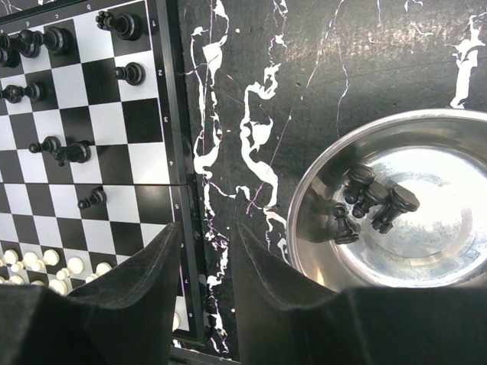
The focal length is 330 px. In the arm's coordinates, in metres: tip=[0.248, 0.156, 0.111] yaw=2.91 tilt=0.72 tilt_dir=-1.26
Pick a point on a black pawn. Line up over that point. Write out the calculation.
Black pawn: at (344, 236)
Going straight down, the gripper lands at: (263, 182)
Error right in the image: about 0.057 m
Error up in the image: about -0.030 m
Image right, in the arm's axes = (cos(yaw), sin(yaw)) = (cos(2.91), sin(2.91)) = (-0.973, 0.230)
Image up, in the arm's axes = (-sin(yaw), cos(yaw)) = (-0.230, -0.973)
Move = error right * image right + error up * image up = 0.057 * (-0.973, 0.230) + (-0.030) * (-0.230, -0.973) = (-0.049, 0.042) m
Goal = tip + move = (0.248, 0.156) + (-0.049, 0.042) = (0.199, 0.198) m
Length of the move = sqrt((-0.049)^2 + 0.042^2) = 0.065 m
Lined up before moving (within 0.02 m)? 0.065 >= 0.02, so no
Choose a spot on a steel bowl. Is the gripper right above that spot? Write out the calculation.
Steel bowl: at (452, 153)
Going straight down, the gripper lands at: (263, 182)
Error right in the image: about 0.108 m
Error up in the image: about 0.029 m
Image right, in the arm's axes = (cos(yaw), sin(yaw)) = (cos(2.91), sin(2.91)) = (-0.973, 0.230)
Image up, in the arm's axes = (-sin(yaw), cos(yaw)) = (-0.230, -0.973)
Move = error right * image right + error up * image up = 0.108 * (-0.973, 0.230) + 0.029 * (-0.230, -0.973) = (-0.112, -0.003) m
Goal = tip + move = (0.248, 0.156) + (-0.112, -0.003) = (0.136, 0.153) m
Length of the move = sqrt((-0.112)^2 + (-0.003)^2) = 0.112 m
Lined up (within 0.02 m)? 0.112 >= 0.02, so no
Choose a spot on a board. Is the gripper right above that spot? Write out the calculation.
Board: at (24, 191)
Going straight down, the gripper lands at: (263, 182)
Error right in the image: about -0.227 m
Error up in the image: about -0.030 m
Image right, in the arm's axes = (cos(yaw), sin(yaw)) = (cos(2.91), sin(2.91)) = (-0.973, 0.230)
Image up, in the arm's axes = (-sin(yaw), cos(yaw)) = (-0.230, -0.973)
Move = error right * image right + error up * image up = -0.227 * (-0.973, 0.230) + (-0.030) * (-0.230, -0.973) = (0.228, -0.023) m
Goal = tip + move = (0.248, 0.156) + (0.228, -0.023) = (0.476, 0.133) m
Length of the move = sqrt(0.228^2 + (-0.023)^2) = 0.229 m
Lined up (within 0.02 m)? 0.229 >= 0.02, so no
